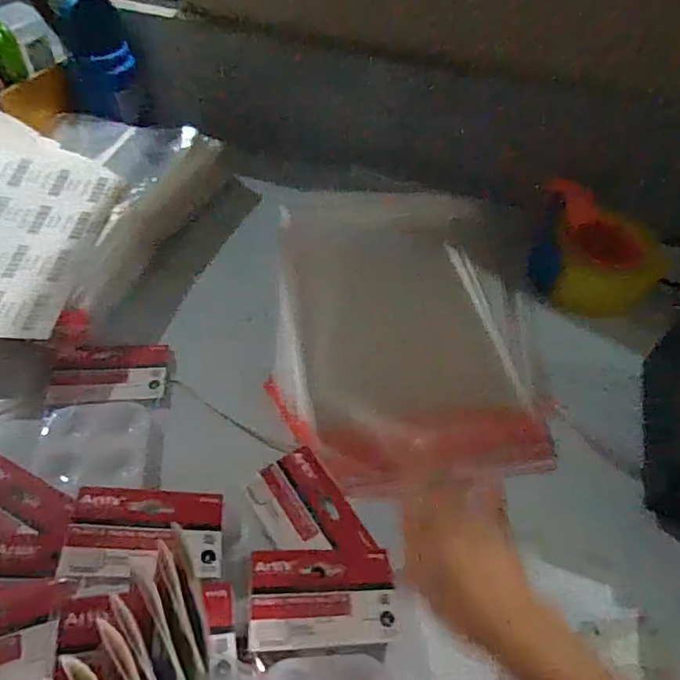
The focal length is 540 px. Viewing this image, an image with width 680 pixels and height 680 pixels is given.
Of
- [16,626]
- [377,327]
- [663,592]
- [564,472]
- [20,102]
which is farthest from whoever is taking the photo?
[20,102]

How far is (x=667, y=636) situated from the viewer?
0.377 meters

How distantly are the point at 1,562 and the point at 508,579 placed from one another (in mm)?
333

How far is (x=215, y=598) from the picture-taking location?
349 mm

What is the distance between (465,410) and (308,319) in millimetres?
178

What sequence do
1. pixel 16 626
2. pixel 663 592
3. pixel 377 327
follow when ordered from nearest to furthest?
pixel 16 626 → pixel 663 592 → pixel 377 327

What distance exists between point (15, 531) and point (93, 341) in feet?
0.589

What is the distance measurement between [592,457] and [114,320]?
0.457 meters

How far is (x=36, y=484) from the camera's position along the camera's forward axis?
410 millimetres

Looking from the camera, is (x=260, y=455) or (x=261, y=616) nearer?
(x=261, y=616)

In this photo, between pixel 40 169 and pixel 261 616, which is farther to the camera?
pixel 40 169

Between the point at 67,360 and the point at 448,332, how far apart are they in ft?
1.191

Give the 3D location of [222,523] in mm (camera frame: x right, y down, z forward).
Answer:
(-86, 135, 393)

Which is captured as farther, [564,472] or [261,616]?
[564,472]

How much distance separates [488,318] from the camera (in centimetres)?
56.2

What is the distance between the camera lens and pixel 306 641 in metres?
0.352

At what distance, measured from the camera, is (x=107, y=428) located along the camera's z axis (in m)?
0.456

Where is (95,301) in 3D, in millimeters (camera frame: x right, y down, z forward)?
(-230, -36, 505)

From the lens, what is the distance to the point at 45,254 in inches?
20.31

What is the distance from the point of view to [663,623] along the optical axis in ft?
1.254

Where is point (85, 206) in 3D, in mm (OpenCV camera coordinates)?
(-267, -140, 561)

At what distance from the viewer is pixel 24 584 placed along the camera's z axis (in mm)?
358

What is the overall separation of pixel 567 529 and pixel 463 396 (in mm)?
141
